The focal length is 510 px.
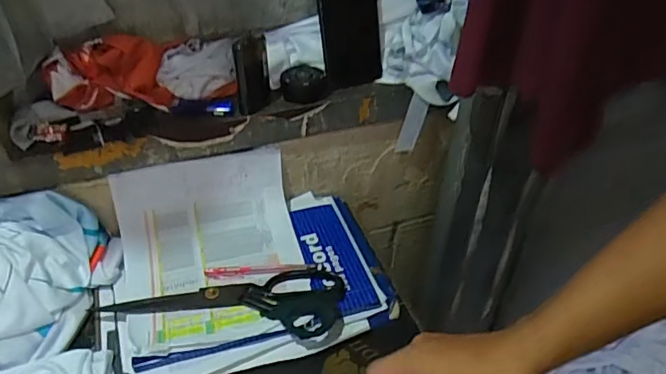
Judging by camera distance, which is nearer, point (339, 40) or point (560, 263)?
point (339, 40)

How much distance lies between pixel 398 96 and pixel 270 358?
1.235 ft

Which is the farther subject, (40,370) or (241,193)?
(241,193)

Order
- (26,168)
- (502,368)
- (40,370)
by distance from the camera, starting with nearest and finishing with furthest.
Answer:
(502,368), (40,370), (26,168)

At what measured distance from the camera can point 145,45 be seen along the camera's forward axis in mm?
586

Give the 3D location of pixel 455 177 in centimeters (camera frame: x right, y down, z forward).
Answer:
(17.7, -1.2, 76.6)

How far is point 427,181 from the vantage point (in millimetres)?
829

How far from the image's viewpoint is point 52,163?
579mm

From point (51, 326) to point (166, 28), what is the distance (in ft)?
1.24

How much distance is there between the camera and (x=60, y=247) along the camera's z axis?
0.61m

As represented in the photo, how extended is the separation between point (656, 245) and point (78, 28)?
1.981ft

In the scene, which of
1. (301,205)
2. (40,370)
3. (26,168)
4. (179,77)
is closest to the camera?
(40,370)

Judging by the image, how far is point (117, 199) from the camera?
0.64 m

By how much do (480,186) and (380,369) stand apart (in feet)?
1.23

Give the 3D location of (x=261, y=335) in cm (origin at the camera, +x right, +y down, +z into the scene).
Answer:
(-8.1, 16.7, 56.1)

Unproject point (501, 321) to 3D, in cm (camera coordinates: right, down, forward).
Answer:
(30.6, 24.8, 94.3)

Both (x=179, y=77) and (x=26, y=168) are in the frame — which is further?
(x=179, y=77)

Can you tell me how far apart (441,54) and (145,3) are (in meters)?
0.37

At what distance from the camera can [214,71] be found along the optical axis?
2.141 ft

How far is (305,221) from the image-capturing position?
689mm

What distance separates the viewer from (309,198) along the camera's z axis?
75.5 cm

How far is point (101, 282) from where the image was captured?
2.019 feet

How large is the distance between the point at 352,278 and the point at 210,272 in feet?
0.58
